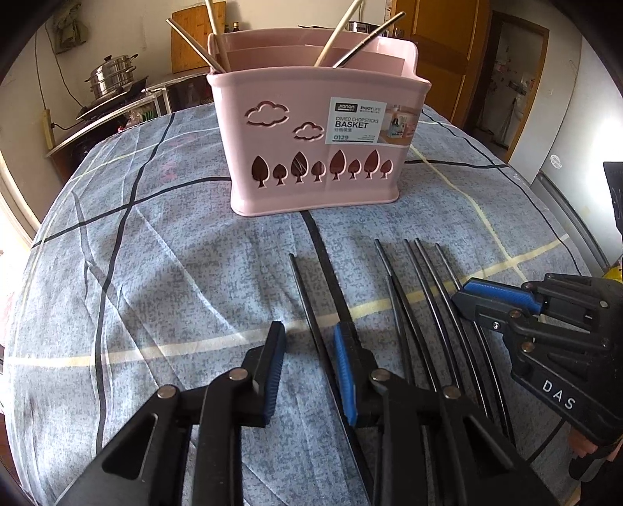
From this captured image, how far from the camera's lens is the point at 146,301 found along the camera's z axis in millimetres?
129

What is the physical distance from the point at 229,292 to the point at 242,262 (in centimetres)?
2.2

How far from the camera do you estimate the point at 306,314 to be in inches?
5.23

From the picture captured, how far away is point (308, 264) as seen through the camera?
15.2 cm

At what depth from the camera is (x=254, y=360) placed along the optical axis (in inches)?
3.53

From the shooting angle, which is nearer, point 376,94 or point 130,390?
point 130,390

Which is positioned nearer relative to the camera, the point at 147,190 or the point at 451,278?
the point at 451,278

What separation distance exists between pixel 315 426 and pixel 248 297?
0.081m

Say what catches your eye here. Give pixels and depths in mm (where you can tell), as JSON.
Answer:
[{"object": "pink divided chopstick basket", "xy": [311, 136], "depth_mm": 139}, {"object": "steel pot", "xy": [111, 78]}]

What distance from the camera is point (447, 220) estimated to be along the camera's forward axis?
18.4 cm

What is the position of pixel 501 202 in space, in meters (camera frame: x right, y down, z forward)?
(0.233, -0.079, 0.211)

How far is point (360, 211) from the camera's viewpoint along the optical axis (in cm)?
18.3

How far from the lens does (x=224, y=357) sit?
0.379ft

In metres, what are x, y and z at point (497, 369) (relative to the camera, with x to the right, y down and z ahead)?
(0.125, 0.067, 0.110)

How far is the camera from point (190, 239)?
15.8 centimetres

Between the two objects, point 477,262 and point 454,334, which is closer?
point 454,334

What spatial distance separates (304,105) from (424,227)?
12.9 cm

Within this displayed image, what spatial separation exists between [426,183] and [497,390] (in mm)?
201
